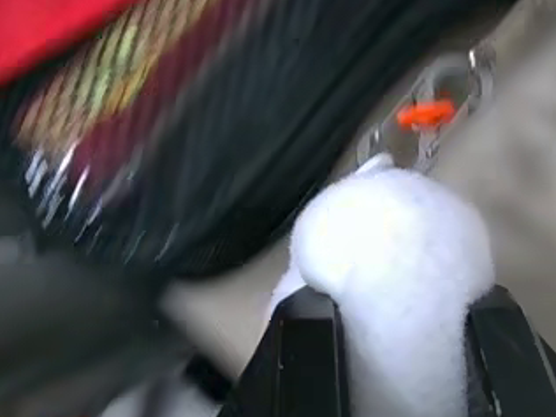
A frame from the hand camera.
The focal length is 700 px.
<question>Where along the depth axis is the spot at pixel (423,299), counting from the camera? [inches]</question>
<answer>3.0 in</answer>
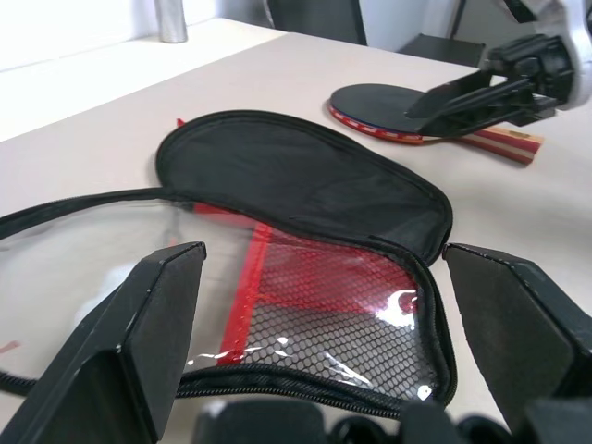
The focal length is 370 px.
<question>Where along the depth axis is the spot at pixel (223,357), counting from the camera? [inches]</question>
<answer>6.3 in</answer>
